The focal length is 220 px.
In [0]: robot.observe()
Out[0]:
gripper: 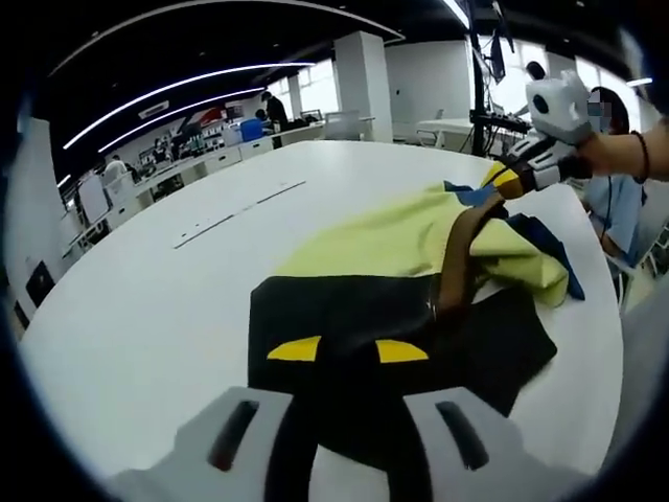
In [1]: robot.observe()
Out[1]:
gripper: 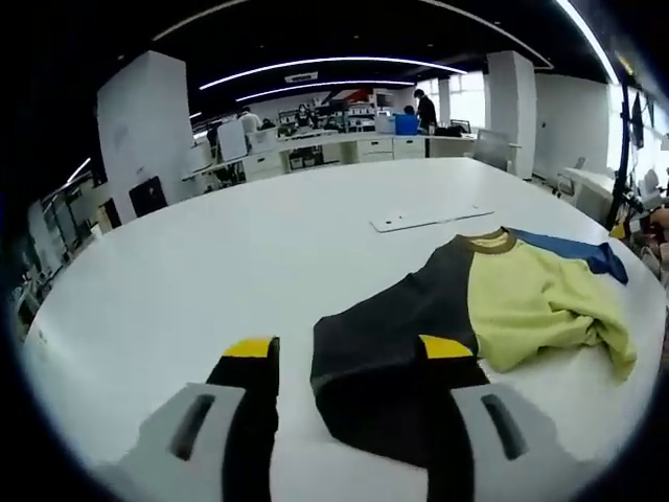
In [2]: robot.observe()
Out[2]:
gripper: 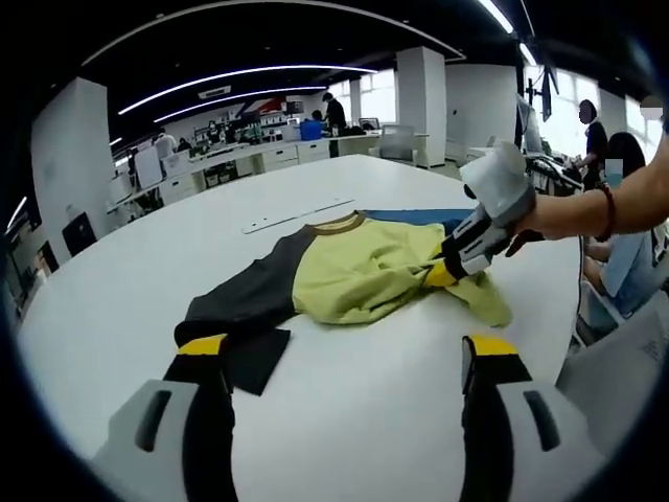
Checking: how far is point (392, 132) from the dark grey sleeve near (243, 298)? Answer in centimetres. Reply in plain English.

It's about 301.5 centimeters.

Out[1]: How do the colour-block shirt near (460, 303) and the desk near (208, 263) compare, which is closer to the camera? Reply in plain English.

The colour-block shirt sits closer.

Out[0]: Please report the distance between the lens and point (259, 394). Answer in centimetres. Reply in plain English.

Somewhere near 6.1 centimeters.

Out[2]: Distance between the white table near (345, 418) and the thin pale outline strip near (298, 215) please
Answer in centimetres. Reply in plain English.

roughly 44.1 centimeters

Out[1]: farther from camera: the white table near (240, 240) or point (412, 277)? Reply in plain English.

The white table near (240, 240) is further away.

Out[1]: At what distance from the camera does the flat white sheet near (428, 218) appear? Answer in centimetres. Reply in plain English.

About 42.7 centimeters.

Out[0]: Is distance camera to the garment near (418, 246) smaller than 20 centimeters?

yes

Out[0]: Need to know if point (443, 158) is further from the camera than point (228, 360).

yes

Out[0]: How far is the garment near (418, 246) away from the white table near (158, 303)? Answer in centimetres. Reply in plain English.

My estimate is 28.7 centimeters.

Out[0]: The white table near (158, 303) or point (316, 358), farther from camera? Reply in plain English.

The white table near (158, 303) is more distant.

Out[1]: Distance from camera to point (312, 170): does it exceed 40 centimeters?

yes

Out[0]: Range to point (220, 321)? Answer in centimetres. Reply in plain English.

Estimated at 16.6 centimeters.

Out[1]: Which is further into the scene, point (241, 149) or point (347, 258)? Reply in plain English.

Point (241, 149) is deeper.

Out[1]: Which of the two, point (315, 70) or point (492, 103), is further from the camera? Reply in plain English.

Point (315, 70) is the more distant one.

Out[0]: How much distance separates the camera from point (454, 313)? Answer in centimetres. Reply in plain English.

The depth is 12.0 centimeters.

